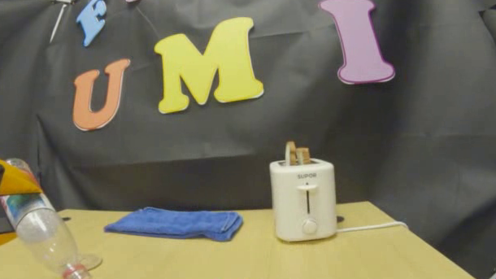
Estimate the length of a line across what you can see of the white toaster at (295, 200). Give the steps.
Actual size ~ 12.2 cm
Opposite edges: (272, 202), (335, 197)
Size in the image = sqrt((335 - 272)**2 + (202 - 197)**2) = 63 px
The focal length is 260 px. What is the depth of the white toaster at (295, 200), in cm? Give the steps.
Distance from the camera = focal length * actual size / size in the image = 260 * 12.2 / 63 = 50.3 cm
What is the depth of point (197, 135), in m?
0.779
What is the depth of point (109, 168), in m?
0.887
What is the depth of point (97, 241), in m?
0.557
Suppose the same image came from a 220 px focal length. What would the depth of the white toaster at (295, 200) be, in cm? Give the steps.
Distance from the camera = focal length * actual size / size in the image = 220 * 12.2 / 63 = 42.6 cm
